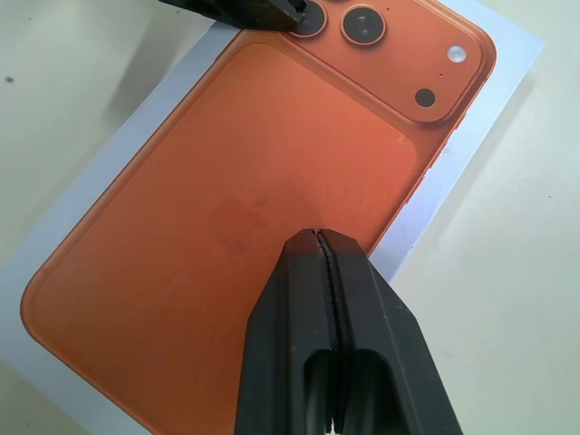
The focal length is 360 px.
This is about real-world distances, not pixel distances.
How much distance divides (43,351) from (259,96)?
0.092 m

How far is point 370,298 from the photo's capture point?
0.215 feet

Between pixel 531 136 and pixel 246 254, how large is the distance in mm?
113

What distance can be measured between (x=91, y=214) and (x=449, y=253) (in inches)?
4.43

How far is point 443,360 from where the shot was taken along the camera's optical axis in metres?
0.113

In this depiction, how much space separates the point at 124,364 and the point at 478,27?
14.9cm

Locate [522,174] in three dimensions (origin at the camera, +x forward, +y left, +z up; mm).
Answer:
(127, -85, 15)

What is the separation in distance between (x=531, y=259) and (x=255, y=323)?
10.6 centimetres

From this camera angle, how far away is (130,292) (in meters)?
0.094

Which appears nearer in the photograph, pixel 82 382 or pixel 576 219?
pixel 82 382

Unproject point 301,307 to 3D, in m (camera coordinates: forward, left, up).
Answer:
(0.063, -0.003, -0.016)

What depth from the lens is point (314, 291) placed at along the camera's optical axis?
0.219ft

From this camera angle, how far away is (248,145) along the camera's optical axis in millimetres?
107

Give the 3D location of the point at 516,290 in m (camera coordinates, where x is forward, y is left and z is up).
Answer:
(0.119, -0.078, -0.025)

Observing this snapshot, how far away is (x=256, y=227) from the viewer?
0.334ft

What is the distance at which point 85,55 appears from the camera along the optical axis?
0.439 ft

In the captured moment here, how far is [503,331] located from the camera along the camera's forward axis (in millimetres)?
116

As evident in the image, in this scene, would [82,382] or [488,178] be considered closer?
[82,382]

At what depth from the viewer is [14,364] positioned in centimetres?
9.0

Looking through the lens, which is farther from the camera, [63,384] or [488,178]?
[488,178]
